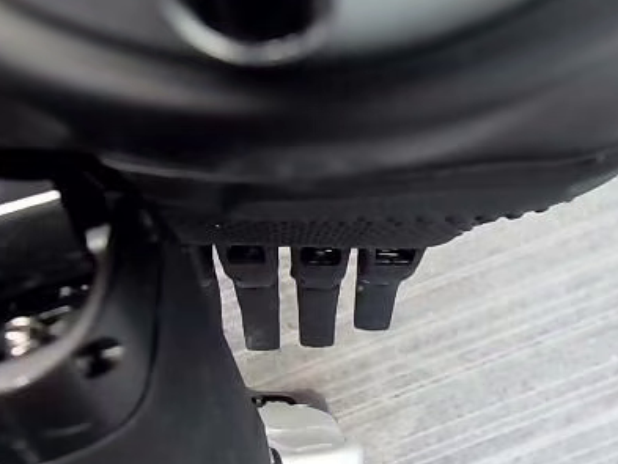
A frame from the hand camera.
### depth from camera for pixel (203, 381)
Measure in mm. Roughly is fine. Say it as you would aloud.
Seventy-three millimetres

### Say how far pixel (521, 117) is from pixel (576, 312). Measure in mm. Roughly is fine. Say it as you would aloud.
Six hundred thirty-six millimetres

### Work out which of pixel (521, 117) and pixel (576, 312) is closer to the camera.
Pixel (521, 117)

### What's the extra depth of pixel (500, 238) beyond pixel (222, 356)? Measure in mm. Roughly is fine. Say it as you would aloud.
Five hundred forty-three millimetres

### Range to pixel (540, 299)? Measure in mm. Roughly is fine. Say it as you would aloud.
Six hundred seven millimetres

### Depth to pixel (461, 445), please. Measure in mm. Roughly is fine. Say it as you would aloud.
Five hundred seventy-nine millimetres

